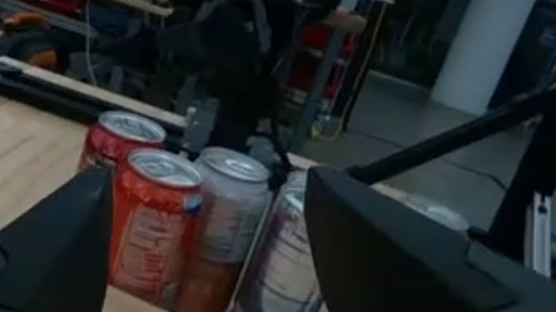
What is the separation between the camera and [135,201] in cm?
38.0

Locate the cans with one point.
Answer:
(188, 227)

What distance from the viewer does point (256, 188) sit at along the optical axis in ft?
1.485

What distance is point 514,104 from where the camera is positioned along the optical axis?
2.594 ft

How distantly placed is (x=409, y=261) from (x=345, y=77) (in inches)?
145.23

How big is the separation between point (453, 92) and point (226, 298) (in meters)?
4.828

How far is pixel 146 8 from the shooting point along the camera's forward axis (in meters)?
2.678

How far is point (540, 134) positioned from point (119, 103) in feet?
1.863

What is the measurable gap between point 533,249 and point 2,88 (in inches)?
27.27

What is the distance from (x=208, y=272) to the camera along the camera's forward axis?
1.504ft

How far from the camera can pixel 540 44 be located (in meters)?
5.003

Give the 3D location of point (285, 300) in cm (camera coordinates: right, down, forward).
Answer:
(0.2, 9.4, 40.6)

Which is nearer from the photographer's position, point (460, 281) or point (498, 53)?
point (460, 281)

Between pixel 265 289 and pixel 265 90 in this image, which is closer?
pixel 265 289

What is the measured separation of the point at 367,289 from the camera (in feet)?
0.290

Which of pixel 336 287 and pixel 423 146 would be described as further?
pixel 423 146

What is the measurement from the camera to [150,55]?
615 millimetres

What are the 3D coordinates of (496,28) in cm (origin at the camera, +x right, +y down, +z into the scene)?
(164.3, -99.3, 484.1)
